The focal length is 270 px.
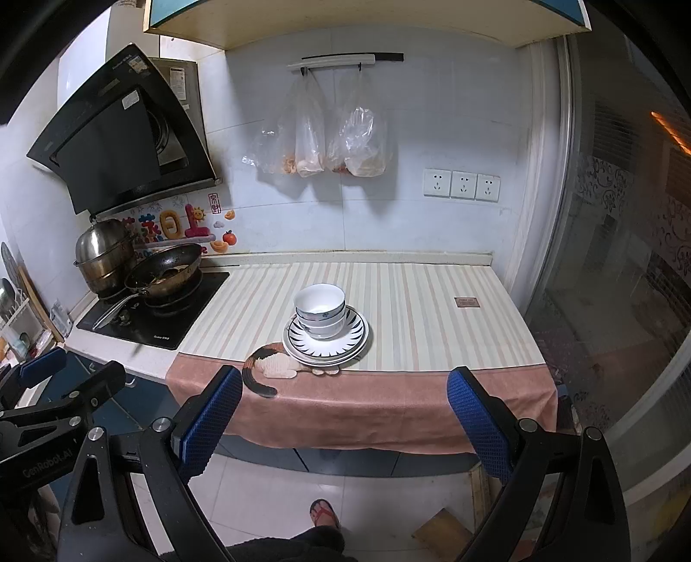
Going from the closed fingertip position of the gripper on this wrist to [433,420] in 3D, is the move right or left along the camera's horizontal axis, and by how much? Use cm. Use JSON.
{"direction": "right", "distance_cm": 20.0}

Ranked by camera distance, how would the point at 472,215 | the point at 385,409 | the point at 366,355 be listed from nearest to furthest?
the point at 385,409 < the point at 366,355 < the point at 472,215

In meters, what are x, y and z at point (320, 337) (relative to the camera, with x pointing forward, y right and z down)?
(0.614, -0.053, 0.105)

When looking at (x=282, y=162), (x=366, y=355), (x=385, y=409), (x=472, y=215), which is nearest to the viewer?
(x=385, y=409)

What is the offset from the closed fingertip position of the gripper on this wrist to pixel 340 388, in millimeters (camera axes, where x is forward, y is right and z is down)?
(422, -6, 172)

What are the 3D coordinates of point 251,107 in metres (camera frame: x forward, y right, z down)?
(0.666, -0.295, -0.594)

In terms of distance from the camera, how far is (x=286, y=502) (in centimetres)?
91.3

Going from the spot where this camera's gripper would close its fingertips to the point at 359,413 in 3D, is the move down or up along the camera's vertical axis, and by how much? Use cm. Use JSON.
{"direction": "down", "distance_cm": 22.1}

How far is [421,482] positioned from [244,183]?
1448mm

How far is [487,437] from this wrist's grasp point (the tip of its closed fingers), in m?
0.076

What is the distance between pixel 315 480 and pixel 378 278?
955 millimetres

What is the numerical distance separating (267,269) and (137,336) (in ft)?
1.815

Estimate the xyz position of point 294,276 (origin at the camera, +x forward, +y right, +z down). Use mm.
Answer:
(926, -170, -58)

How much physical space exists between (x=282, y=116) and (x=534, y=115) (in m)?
0.801

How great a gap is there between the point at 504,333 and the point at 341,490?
3.153 feet

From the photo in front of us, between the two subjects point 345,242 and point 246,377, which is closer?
point 246,377

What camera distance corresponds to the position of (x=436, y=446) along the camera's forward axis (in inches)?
22.35

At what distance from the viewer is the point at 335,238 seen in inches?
37.14

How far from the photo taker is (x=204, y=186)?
76.1 centimetres

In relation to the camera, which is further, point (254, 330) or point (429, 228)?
point (429, 228)

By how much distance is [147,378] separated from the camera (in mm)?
589

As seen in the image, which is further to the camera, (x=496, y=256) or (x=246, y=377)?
(x=496, y=256)

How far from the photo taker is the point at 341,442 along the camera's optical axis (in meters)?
0.606

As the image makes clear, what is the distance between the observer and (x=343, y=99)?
0.632m

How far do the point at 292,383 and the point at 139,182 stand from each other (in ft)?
2.476

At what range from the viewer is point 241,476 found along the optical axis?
100.4cm

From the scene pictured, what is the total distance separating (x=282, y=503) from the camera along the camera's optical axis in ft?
2.969
